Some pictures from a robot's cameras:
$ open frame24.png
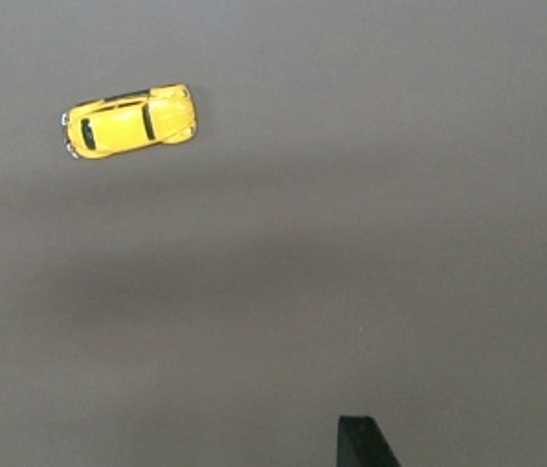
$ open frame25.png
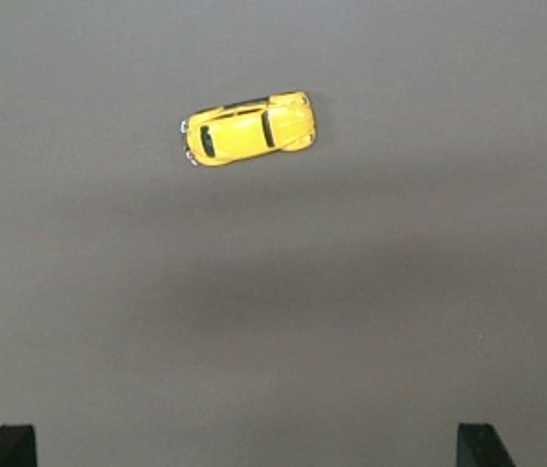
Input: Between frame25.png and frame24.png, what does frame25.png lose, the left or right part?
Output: right
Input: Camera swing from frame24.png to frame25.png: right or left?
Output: left
